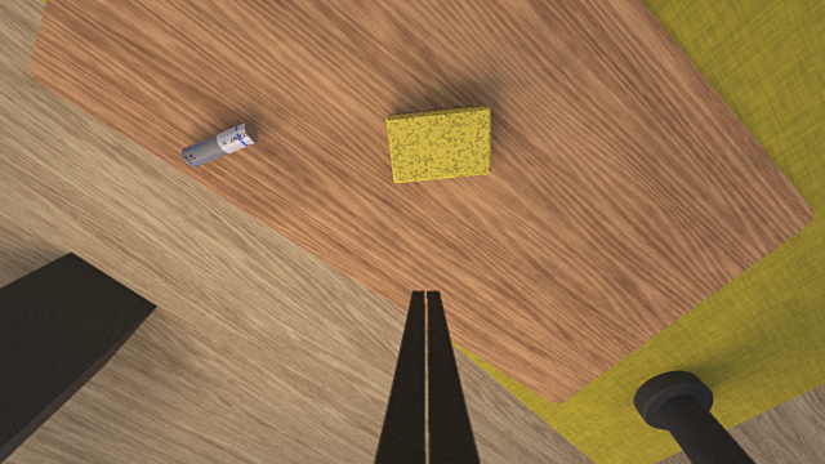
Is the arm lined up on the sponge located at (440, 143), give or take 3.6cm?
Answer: Yes
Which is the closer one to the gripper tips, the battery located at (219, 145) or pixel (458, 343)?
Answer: The battery located at (219, 145)
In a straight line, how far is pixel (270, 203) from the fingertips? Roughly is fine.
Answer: 28cm
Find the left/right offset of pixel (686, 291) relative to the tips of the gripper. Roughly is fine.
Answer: 30cm right
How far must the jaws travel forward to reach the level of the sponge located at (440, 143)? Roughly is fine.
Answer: 20cm
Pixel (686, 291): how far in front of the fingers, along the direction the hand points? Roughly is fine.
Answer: 24cm
